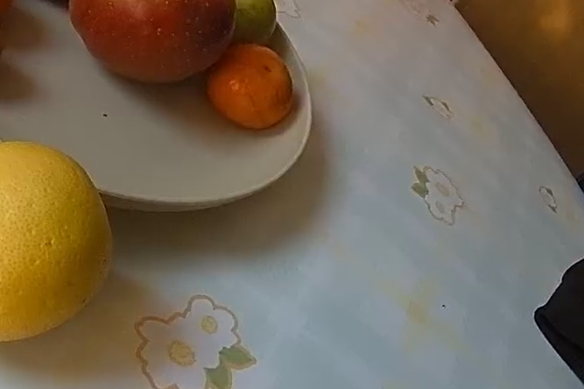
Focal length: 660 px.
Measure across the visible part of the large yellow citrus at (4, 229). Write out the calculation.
True size ~ 5.4 cm
Edges: (4, 142), (4, 340)
Size in the image = 340 - 142 = 198 px
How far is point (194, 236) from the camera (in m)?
0.26
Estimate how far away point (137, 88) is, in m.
0.28
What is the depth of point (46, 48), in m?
0.26
